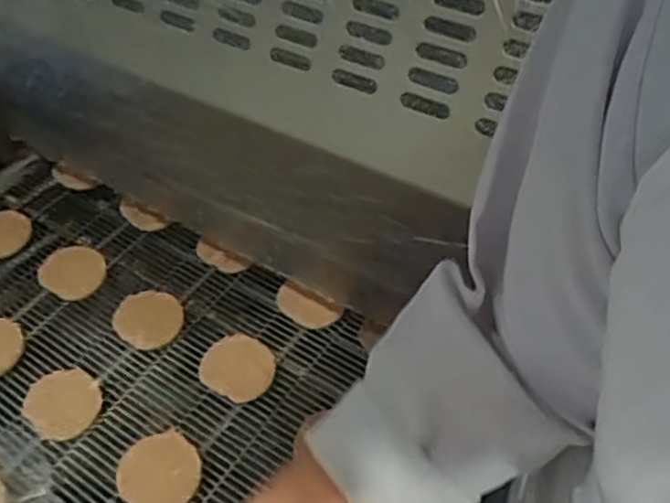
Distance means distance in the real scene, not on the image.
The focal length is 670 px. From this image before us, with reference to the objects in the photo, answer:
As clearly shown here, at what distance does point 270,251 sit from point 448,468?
0.310 meters

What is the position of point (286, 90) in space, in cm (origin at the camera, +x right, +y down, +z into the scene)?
(-3.8, -12.7, 53.3)

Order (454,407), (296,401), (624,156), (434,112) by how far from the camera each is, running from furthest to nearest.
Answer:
(296,401)
(434,112)
(454,407)
(624,156)

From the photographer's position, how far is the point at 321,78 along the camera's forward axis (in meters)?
0.520

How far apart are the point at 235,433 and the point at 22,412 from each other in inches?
7.79

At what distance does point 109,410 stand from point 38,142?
34.2cm

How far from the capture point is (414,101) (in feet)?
1.587

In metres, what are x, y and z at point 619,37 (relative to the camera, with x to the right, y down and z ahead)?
(0.096, -0.072, 0.228)

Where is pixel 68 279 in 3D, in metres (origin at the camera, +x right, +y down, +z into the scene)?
(-0.285, 0.030, 0.719)

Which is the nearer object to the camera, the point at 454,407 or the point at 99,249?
the point at 454,407

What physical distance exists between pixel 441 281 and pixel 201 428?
1.015 ft

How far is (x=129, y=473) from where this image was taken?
0.576 metres

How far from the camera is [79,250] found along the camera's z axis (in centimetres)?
75.0

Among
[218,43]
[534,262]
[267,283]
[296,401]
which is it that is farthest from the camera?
[267,283]

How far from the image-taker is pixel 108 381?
2.099 feet

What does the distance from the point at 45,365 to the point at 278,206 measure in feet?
0.920

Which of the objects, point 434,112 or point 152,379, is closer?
point 434,112

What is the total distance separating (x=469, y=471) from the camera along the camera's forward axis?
1.300ft

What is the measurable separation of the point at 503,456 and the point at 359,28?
313mm

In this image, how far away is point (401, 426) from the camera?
39.7cm

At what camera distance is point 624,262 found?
0.819ft

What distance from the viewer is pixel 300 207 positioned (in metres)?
0.582

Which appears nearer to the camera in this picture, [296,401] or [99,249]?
[296,401]
